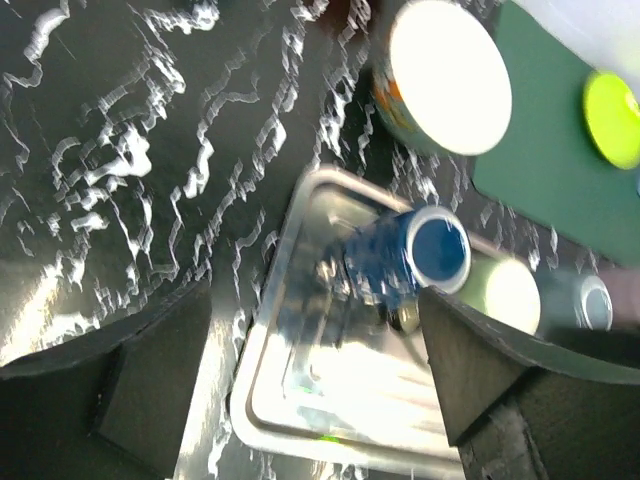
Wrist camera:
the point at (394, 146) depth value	0.430 meters
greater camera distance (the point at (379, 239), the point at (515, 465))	The point at (379, 239)
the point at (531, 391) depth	0.073 meters
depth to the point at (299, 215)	0.362 meters
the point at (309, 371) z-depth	0.356 meters
